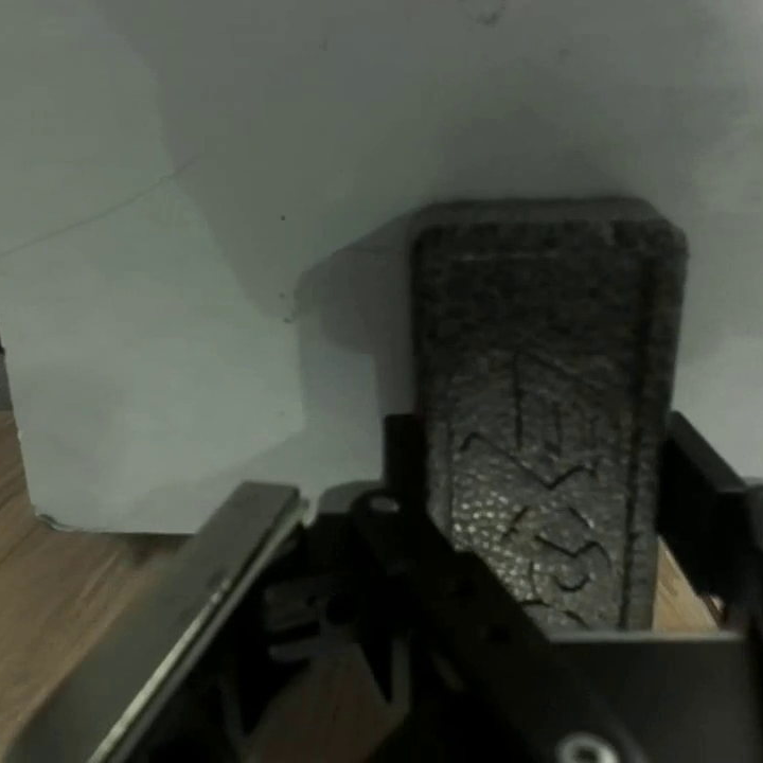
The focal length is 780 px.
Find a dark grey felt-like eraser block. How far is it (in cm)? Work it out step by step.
Location: (547, 277)
Edge pixels: (422, 414), (667, 414)
Size in pixels = 667 - 422 = 245 px
True size ~ 4.6 cm
Depth = focal length * true size / size in pixels = 780 * 4.6 / 245 = 14.6 cm
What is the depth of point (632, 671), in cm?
9.1
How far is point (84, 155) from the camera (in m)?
0.168
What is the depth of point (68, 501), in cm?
19.2
